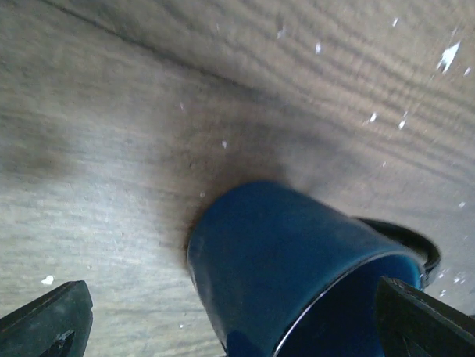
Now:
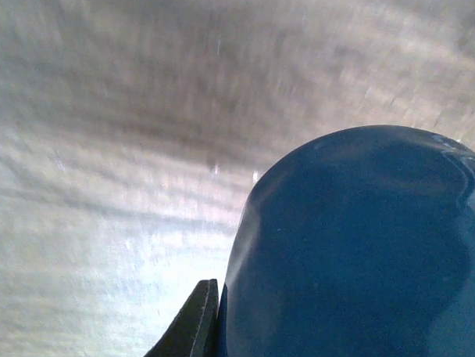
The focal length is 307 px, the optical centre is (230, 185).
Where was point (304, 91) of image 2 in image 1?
out of view
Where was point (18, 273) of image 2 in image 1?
[53, 123]
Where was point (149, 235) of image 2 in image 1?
[206, 99]
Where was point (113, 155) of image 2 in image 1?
out of view
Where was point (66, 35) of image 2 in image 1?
out of view
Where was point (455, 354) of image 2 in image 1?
out of view
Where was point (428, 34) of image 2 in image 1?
out of view
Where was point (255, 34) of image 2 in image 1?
out of view
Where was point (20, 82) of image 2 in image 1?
out of view
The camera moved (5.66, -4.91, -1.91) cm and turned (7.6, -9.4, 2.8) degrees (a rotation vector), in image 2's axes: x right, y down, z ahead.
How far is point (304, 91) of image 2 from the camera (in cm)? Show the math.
Same point in image 1: out of view, so can't triangulate
Depth ≈ 18.1 cm
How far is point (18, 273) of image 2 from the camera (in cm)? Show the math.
Same point in image 1: (53, 123)
Lens distortion: small
With the camera's turn undone = (53, 123) rotated by (-7.6, 9.4, -2.8) degrees = (115, 174)
Parallax in y = 174 - 273 = -99 px
Pixels from centre = 174 - 185 = -11 px
Depth = (focal length · move down - pixels from centre · move ahead) / parallax = (307 · (-4.91) - (-11) · (-1.91)) / (-99) = (-1507.37 - 21.01) / (-99) = -1528.38 / (-99) = 15.4 cm
